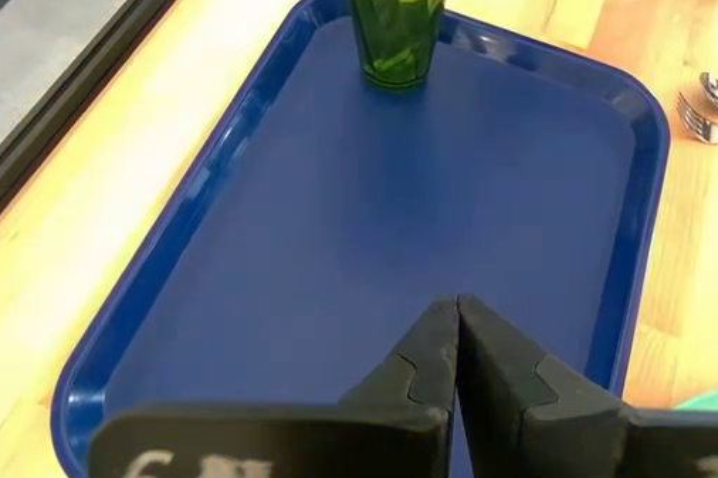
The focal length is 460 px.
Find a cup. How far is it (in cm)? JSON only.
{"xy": [399, 30], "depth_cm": 35.5}
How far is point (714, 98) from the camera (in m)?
0.430
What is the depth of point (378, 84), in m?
0.412
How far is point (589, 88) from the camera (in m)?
0.428
